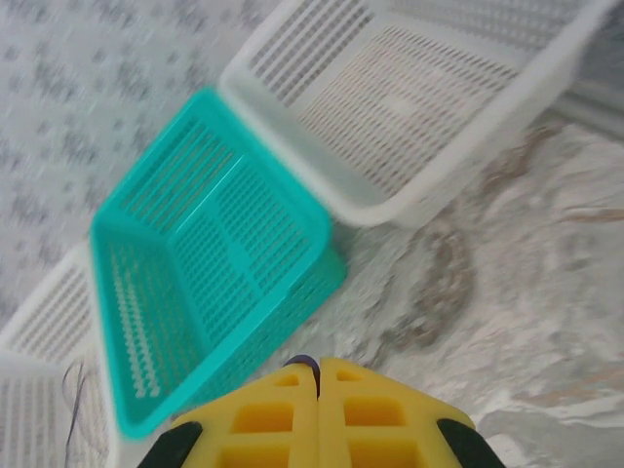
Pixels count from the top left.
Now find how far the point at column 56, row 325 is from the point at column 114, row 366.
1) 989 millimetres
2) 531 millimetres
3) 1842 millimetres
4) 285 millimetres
4
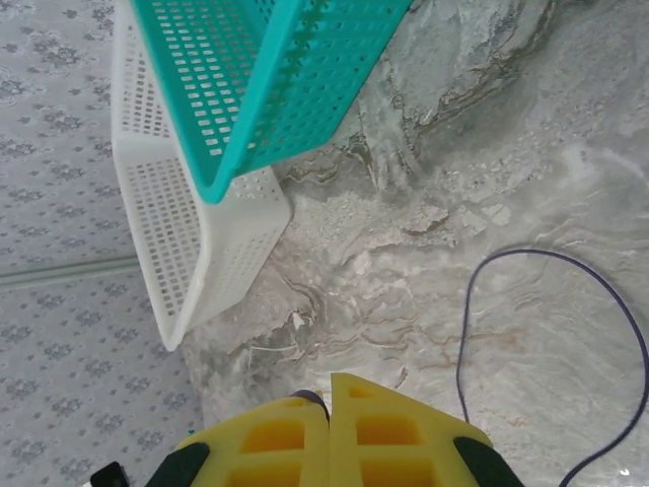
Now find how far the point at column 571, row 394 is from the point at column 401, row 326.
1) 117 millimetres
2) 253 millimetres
1
